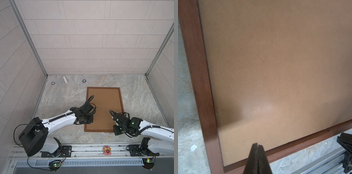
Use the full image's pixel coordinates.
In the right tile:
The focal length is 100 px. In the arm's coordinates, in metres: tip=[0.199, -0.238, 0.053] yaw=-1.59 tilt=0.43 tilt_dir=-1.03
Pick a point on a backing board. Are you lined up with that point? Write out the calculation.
Backing board: pixel (286, 60)
Spot straight below the gripper: (244, 125)
Offset right in the image ≈ 0.057 m
Offset up in the image ≈ 0.078 m
Image right, in the arm's axes = (cos(yaw), sin(yaw)) = (cos(-1.59), sin(-1.59)) = (-0.019, -1.000)
Image up, in the arm's axes = (-sin(yaw), cos(yaw)) = (1.000, -0.019)
Move = offset right × image right + offset up × image up = 0.057 × (-0.019, -1.000) + 0.078 × (1.000, -0.019) = (0.077, -0.058) m
Target = tip + move = (0.199, -0.238) + (0.077, -0.058) = (0.276, -0.296) m
Length of the move = √(0.077² + (-0.058)²) = 0.096 m
Lined up (within 0.02 m)? 0.096 ≥ 0.02, so no
